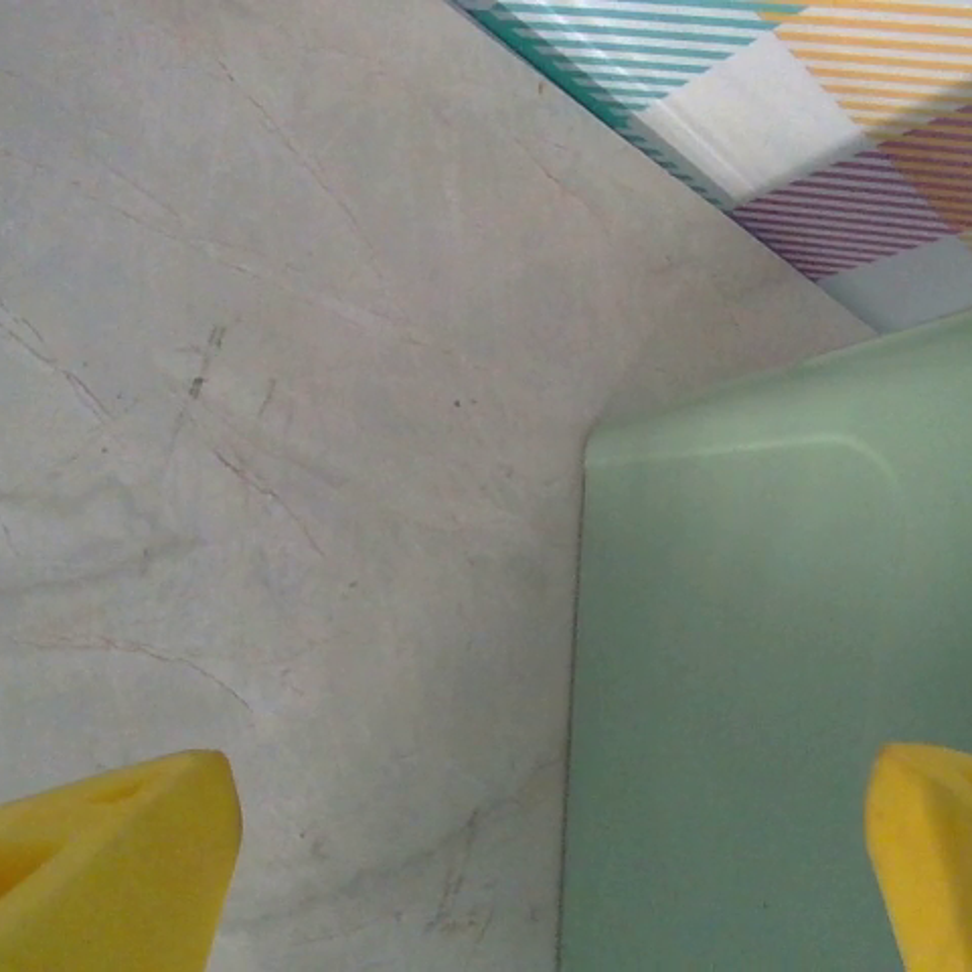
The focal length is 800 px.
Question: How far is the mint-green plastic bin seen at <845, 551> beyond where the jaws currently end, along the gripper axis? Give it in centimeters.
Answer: 13.8 cm forward.

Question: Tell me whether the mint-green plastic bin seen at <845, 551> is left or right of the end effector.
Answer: right

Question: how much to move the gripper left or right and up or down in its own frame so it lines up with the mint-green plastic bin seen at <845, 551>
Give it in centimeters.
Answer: 9.0 cm right / 4.9 cm down.

